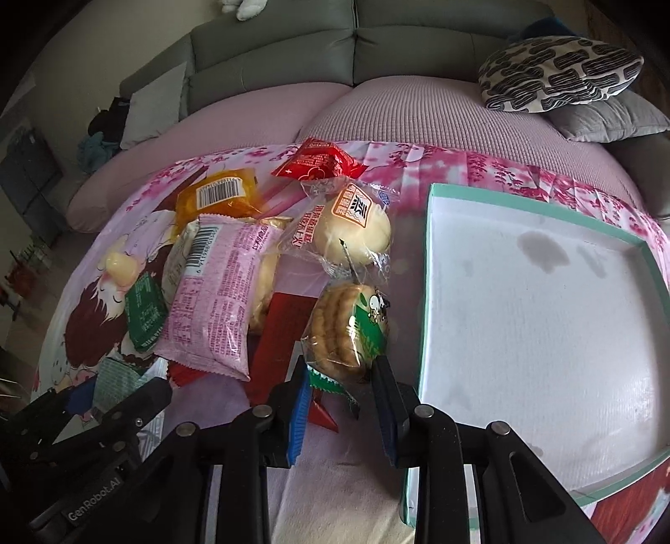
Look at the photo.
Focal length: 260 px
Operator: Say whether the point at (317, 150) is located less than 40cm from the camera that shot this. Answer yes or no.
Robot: yes
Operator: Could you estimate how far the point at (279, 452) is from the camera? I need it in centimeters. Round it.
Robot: It's roughly 6cm from the lens.
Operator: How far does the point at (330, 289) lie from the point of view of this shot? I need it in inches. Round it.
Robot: 5in, roughly.
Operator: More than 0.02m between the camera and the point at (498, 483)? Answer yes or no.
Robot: yes
